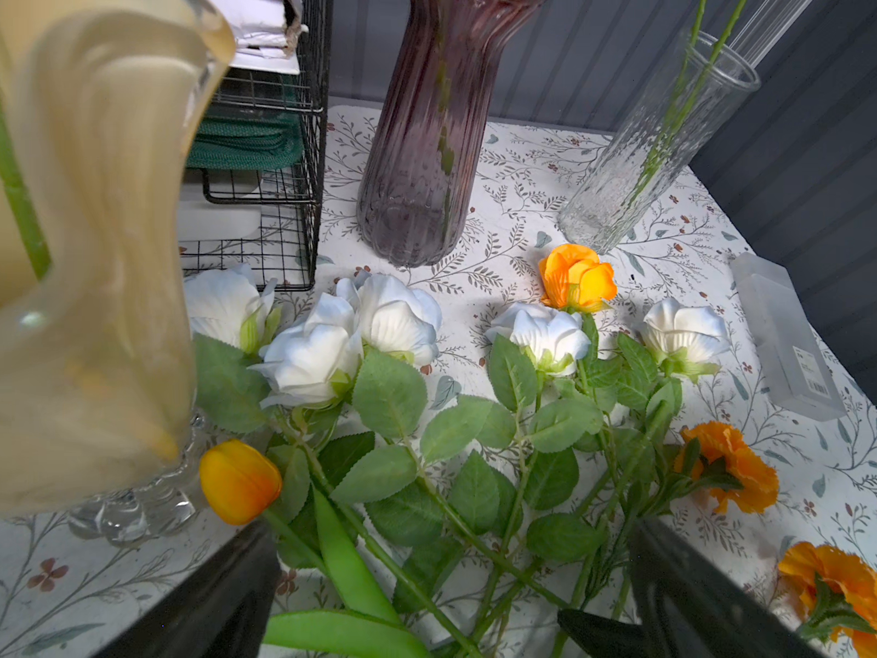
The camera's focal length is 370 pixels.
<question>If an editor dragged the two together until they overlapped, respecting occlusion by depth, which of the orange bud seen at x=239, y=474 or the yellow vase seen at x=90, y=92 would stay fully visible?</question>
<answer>the yellow vase</answer>
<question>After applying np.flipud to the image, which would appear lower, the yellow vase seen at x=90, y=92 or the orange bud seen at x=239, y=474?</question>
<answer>the yellow vase</answer>
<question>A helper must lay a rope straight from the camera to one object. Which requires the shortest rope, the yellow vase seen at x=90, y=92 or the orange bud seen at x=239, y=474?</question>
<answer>the yellow vase</answer>
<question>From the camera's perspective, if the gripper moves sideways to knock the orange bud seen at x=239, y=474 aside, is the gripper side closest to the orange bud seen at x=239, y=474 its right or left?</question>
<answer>left</answer>
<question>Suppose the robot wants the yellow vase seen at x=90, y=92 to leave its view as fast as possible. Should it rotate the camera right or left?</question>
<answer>right</answer>
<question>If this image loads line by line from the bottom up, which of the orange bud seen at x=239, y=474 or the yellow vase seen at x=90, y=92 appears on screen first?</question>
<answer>the orange bud</answer>
